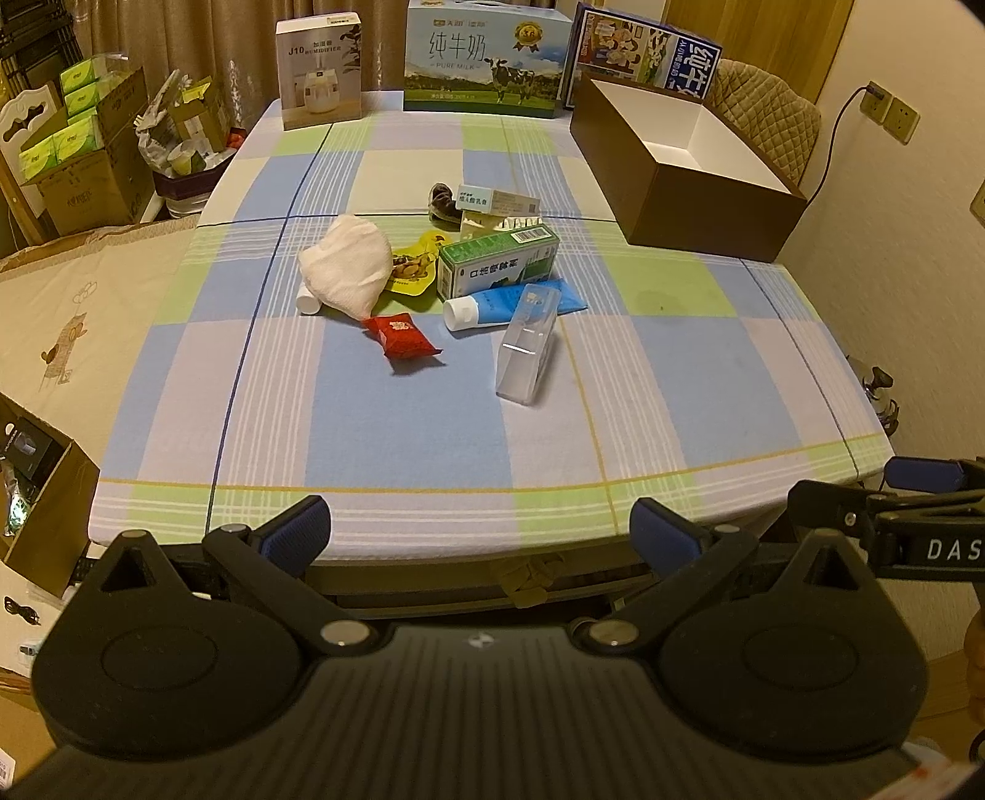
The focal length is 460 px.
Q1. what depth is the green medicine box at pixel 498,259 at
Answer in a sentence.
A1. I'd say 393 mm.

Q2. I'm about to grab the green medicine box at pixel 498,259. How wide is it? Tell me briefly.
A2. About 48 mm across.

Q3. What's the range from the camera to the yellow snack pouch? Answer in a sentence.
A3. It's 416 mm away.

Q4. Which is closer: the red snack packet, the humidifier box at pixel 319,71? Answer in a sentence.
A4. Pretty sure it's the red snack packet.

Q5. Can you estimate how far the checked cloth at pixel 430,431 is from the red snack packet at pixel 404,335? Tell me briefly.
A5. Around 79 mm.

